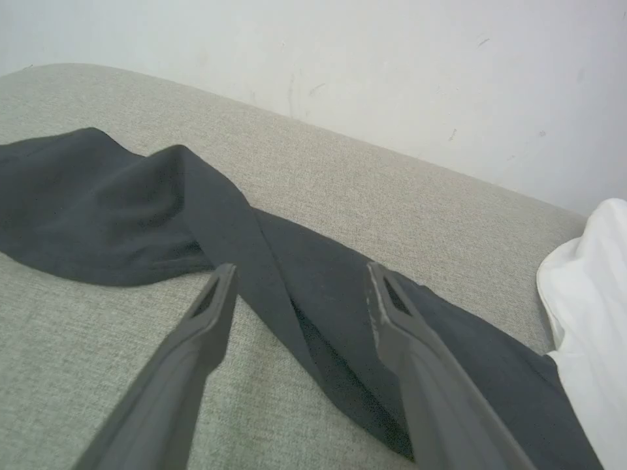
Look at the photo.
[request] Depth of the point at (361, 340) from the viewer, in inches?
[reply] That's 6.0 inches.
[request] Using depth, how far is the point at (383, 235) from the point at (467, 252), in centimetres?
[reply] About 6.8 centimetres.
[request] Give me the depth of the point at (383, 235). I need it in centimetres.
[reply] I'd say 23.3 centimetres.
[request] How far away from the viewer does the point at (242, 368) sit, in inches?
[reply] About 5.6 inches.
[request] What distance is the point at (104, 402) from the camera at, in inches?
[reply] It's 4.8 inches away.
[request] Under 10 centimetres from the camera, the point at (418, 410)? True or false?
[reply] true
